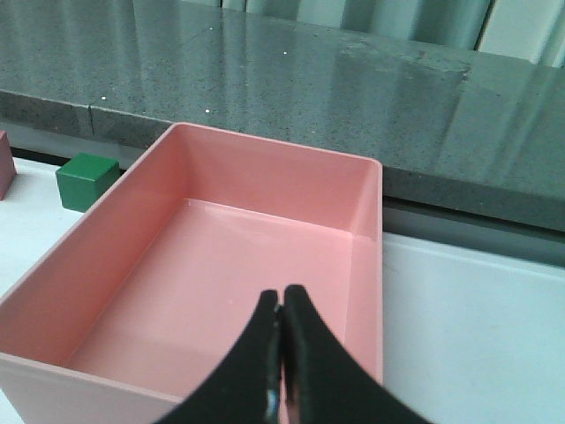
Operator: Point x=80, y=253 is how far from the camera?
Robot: 34.4 cm.
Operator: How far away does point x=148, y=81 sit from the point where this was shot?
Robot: 60.8 cm.
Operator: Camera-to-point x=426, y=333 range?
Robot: 42.7 cm.
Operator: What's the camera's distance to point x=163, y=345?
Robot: 37.2 cm.
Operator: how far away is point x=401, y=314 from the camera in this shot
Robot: 44.3 cm.
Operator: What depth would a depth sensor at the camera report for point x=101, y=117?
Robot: 52.6 cm.
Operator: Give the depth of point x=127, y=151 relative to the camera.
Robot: 55.0 cm.
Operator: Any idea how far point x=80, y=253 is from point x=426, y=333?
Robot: 32.3 cm.
